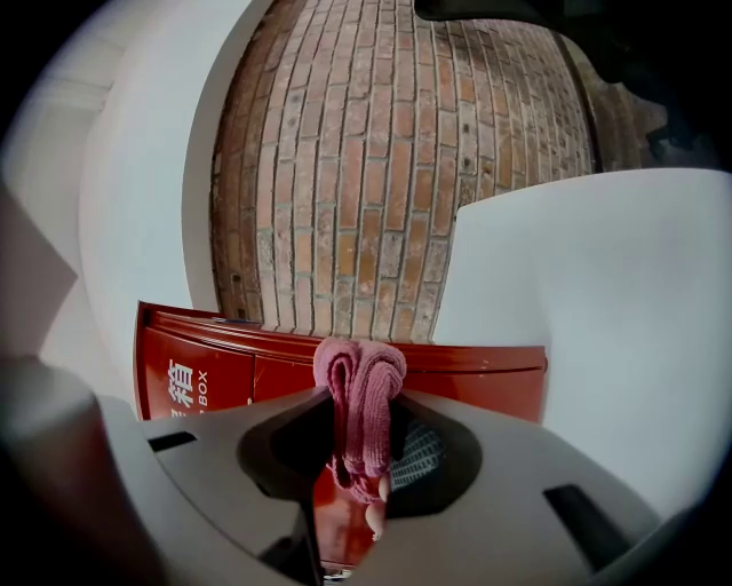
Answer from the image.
Of pixel x=392, y=397 and pixel x=284, y=243, which has the smaller depth?
Answer: Pixel x=392, y=397 is closer to the camera.
Of the two, pixel x=276, y=160 and pixel x=213, y=305, which one is farther back?
Answer: The more distant is pixel x=213, y=305.
pixel x=255, y=222 further from lens than pixel x=269, y=382
Yes or no?
Answer: Yes.
